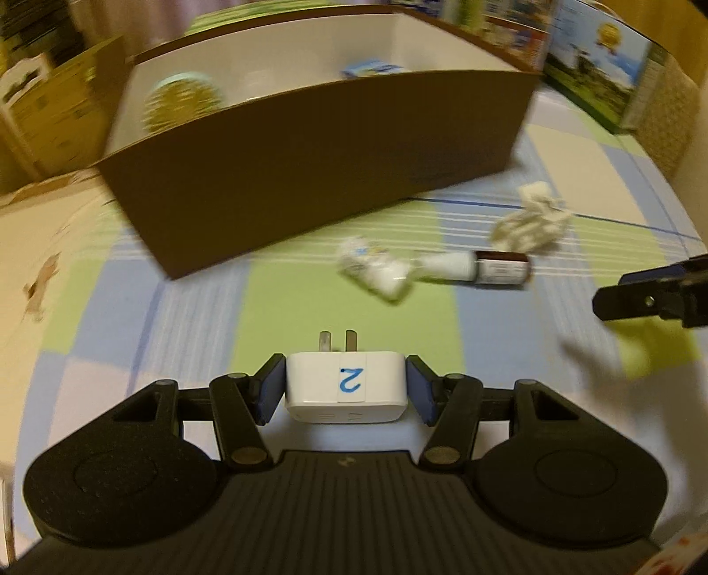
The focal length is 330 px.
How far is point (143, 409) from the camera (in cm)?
7.7
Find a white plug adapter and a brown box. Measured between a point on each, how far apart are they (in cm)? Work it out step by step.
White plug adapter: pixel (350, 386), depth: about 13.2 cm
Brown box: pixel (308, 148), depth: about 19.4 cm
Gap in the image plane: about 12.9 cm
Depth gap = 19.4 - 13.2 = 6.2 cm
Total distance = sqrt(gap in the image plane^2 + depth gap^2) = sqrt(12.9^2 + 6.2^2) = 14.3 cm
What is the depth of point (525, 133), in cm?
35.5
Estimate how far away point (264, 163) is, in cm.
18.8
